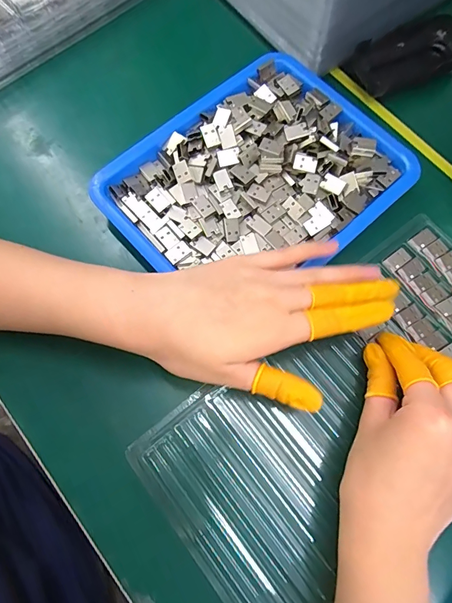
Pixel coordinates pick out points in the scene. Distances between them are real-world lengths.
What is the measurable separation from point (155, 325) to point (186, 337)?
19 mm

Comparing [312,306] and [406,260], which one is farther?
[406,260]

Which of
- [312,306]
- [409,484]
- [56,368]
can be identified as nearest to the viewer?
[409,484]

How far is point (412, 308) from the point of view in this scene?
300 mm

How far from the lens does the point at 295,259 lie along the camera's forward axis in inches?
10.75

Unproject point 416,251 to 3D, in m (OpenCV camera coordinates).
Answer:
(0.151, -0.040, 0.316)

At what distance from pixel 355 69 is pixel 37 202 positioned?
1.005ft

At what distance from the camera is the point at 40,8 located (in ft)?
1.183

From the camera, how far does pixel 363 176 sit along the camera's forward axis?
314mm

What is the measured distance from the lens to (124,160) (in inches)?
12.58

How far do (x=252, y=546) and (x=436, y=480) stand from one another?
0.423ft

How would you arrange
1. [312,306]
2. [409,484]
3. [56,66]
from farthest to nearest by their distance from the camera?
1. [56,66]
2. [312,306]
3. [409,484]

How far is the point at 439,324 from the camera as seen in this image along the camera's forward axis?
0.975 ft

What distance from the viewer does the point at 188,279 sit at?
0.828 feet

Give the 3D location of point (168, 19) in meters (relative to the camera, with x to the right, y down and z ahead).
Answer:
(-0.058, -0.287, 0.407)

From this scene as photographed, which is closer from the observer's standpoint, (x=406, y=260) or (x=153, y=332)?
(x=153, y=332)

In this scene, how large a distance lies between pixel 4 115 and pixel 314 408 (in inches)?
14.78

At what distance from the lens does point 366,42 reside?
0.357 meters

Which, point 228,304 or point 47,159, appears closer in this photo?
point 228,304

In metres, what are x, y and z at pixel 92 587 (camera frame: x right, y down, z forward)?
(-0.127, 0.272, 0.381)

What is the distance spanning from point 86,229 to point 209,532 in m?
0.244

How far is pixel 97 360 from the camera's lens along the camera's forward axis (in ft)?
0.981

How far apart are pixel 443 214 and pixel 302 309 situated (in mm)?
196
